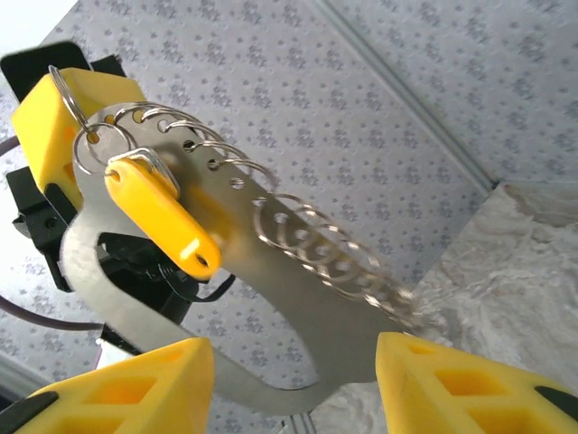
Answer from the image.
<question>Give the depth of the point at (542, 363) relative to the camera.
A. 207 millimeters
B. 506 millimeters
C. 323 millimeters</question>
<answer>B.</answer>
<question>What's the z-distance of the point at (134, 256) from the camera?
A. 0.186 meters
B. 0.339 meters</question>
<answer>A.</answer>
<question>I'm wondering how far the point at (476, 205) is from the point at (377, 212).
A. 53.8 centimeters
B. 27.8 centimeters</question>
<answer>B.</answer>
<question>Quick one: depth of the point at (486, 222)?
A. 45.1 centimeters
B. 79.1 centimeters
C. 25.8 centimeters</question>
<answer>B.</answer>
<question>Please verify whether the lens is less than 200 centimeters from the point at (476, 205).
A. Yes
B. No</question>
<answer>A.</answer>
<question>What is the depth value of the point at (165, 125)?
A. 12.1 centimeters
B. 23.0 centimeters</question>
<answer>A.</answer>
